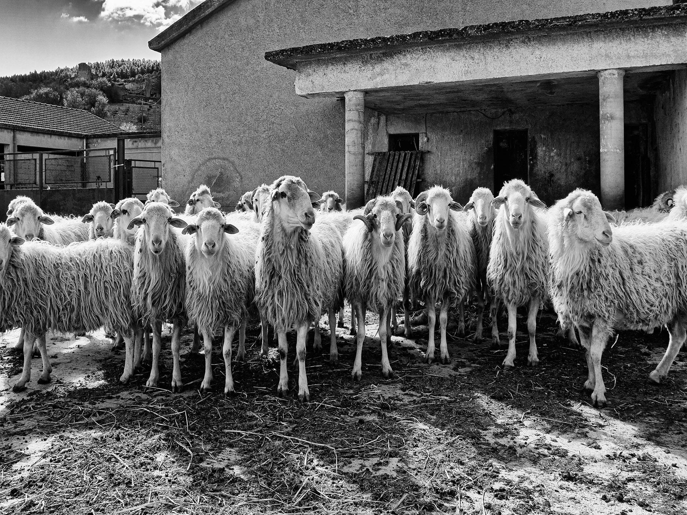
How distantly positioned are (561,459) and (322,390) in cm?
233

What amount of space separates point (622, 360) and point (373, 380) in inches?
112

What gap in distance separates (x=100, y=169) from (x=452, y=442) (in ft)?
93.1

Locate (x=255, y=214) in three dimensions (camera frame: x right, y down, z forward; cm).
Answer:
(-125, -61, 794)

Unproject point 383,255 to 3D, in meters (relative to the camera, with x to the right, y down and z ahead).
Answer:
(0.44, -0.02, 6.06)

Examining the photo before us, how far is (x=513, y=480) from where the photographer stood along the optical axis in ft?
12.1

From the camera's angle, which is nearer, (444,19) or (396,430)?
(396,430)

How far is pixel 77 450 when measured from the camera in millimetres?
4311

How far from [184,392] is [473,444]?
2848mm

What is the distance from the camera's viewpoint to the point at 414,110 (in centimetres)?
1282

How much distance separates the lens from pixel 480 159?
514 inches

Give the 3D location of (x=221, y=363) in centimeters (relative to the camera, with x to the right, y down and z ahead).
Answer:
(-140, 121, 642)

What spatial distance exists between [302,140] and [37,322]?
28.6ft

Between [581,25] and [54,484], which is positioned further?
[581,25]

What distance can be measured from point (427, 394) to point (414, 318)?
3.25 meters

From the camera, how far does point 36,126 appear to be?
1152 inches

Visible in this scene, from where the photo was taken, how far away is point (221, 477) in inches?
151

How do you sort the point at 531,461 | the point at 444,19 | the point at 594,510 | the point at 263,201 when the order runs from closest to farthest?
1. the point at 594,510
2. the point at 531,461
3. the point at 263,201
4. the point at 444,19

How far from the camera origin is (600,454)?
4.00 m

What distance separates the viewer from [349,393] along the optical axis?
5379 mm

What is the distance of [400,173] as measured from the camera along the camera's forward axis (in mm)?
13109

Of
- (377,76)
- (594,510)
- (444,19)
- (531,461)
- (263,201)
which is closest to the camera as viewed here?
(594,510)

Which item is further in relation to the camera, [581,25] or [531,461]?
[581,25]
